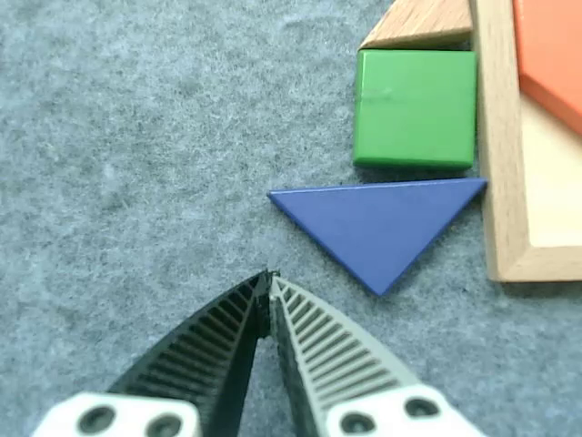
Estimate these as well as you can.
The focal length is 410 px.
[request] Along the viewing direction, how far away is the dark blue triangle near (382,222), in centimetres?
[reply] 11.6 cm from the camera.
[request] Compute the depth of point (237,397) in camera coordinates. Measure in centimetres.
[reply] The depth is 9.6 cm.
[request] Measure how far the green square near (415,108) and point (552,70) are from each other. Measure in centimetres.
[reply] It's about 3.9 cm.
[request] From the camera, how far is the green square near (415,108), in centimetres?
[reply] Close to 11.7 cm.
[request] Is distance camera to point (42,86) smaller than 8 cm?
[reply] No
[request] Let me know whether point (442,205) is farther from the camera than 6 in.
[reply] No
